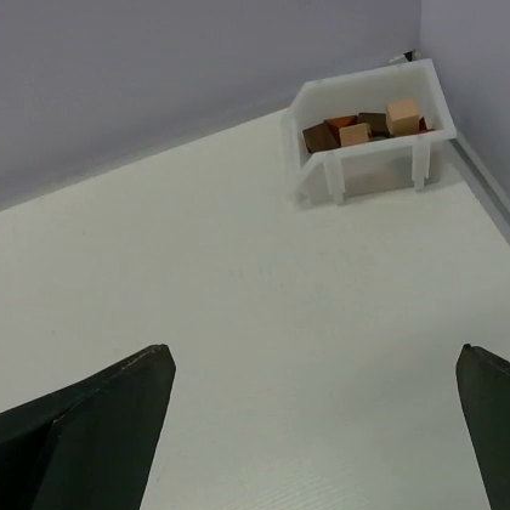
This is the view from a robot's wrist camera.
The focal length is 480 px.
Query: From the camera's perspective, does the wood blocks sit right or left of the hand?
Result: Right
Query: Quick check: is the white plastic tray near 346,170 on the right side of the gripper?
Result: Yes
